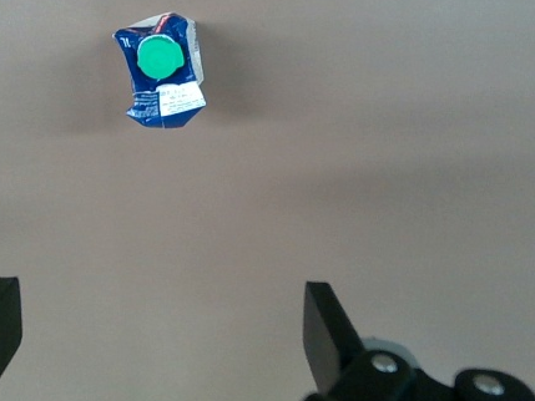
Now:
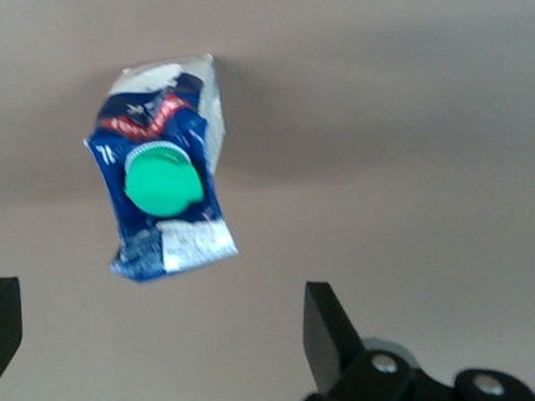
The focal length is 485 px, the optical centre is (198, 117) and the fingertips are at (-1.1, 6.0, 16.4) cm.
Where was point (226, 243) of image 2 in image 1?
[199, 97]
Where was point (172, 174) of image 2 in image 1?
[166, 50]
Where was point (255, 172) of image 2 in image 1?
[228, 109]
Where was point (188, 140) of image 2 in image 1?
[176, 34]
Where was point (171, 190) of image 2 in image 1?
[165, 61]
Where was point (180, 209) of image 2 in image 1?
[170, 73]
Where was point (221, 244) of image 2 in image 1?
[196, 97]
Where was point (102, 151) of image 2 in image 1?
[123, 40]
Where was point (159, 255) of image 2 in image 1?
[157, 107]
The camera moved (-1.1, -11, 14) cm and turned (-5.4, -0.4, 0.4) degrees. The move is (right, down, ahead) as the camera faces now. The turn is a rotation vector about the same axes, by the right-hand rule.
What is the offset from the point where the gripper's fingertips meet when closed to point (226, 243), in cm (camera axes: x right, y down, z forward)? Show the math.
In image 1: (199, 97)
Lens distortion: small
With the camera's turn undone = (199, 97) rotated by (5.4, 0.4, -0.4) degrees = (202, 51)
Shift in y = 51 − 243 = -192 px
Pixels from centre = 51 − 117 = -66 px
Depth = (focal length × move down − pixels from centre × move ahead) ÷ shift = (485 × (-11) − (-66) × 14) ÷ (-192) = (-5335 − (-924)) ÷ (-192) = -4411 ÷ (-192) = 23.0 cm
Right of the camera = (x − centre x) × depth ÷ focal length = (226 − 198) × 23.0 ÷ 485 = 1.3 cm
Down from the camera = (y − centre y) × depth ÷ focal length = (243 − 117) × 23.0 ÷ 485 = 6.0 cm
From the fingertips = (right, down, depth) − fingertips = (1.3, 6.0, 23.0) − (-1.1, 6.0, 16.4) = (2.4, 0.0, 6.6) cm
Between the fingers? no
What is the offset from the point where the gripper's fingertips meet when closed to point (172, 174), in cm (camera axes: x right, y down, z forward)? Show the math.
In image 1: (166, 50)
Lens distortion: small
With the camera's turn undone = (166, 50) rotated by (5.4, 0.4, -0.4) degrees = (168, 3)
Shift in y = 3 − 174 = -171 px
Pixels from centre = 3 − 117 = -114 px
Depth = (focal length × move down − pixels from centre × move ahead) ÷ shift = (485 × (-11) − (-114) × 14) ÷ (-171) = (-5335 − (-1596)) ÷ (-171) = -3739 ÷ (-171) = 21.9 cm
Right of the camera = (x − centre x) × depth ÷ focal length = (172 − 198) × 21.9 ÷ 485 = -1.2 cm
Down from the camera = (y − centre y) × depth ÷ focal length = (174 − 117) × 21.9 ÷ 485 = 2.6 cm
From the fingertips = (right, down, depth) − fingertips = (-1.2, 2.6, 21.9) − (-1.1, 6.0, 16.4) = (-0.1, -3.4, 5.5) cm
Between the fingers? no
